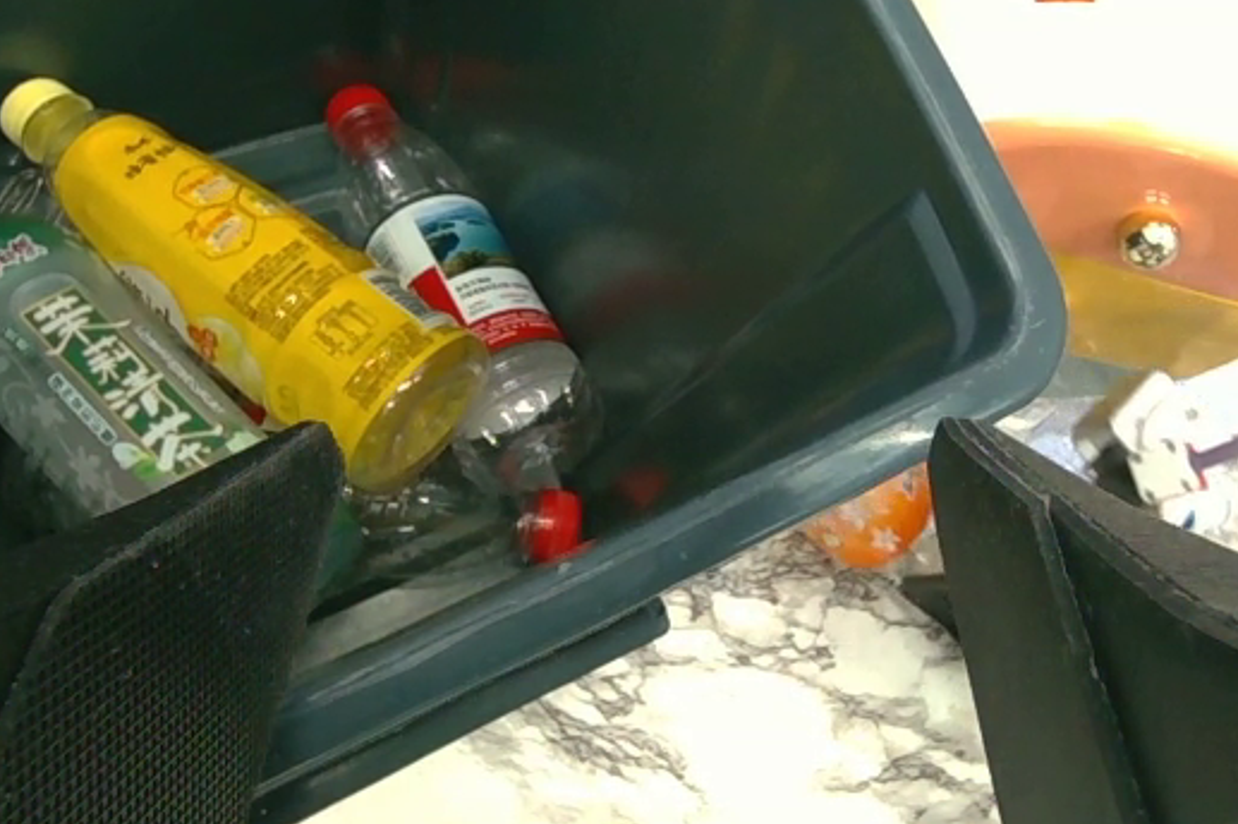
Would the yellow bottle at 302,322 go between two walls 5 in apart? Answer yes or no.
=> Yes.
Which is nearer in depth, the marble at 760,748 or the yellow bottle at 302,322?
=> In this photo, of the marble at 760,748 and the yellow bottle at 302,322, the one closer to the camera is the yellow bottle.
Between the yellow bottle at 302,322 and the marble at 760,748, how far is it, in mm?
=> The marble at 760,748 and the yellow bottle at 302,322 are 299 mm apart.
